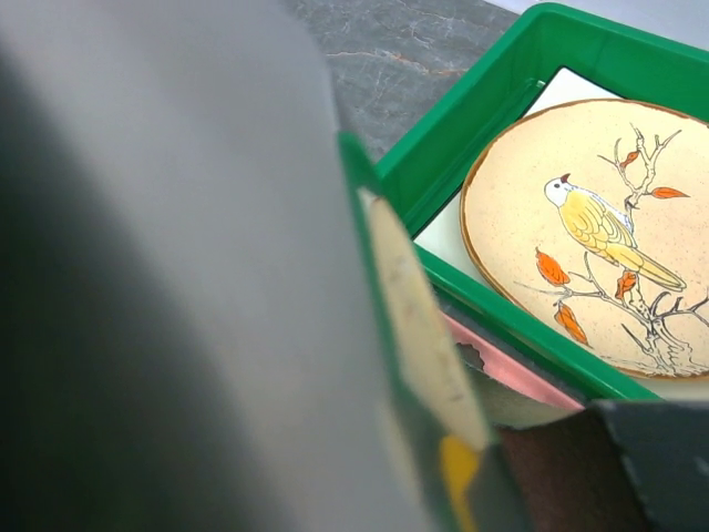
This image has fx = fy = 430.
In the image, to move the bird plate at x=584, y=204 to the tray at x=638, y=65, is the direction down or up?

up

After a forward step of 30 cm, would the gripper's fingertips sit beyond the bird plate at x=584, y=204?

yep

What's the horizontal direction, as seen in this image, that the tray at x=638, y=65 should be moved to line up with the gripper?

left

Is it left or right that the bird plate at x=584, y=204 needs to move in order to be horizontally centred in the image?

left

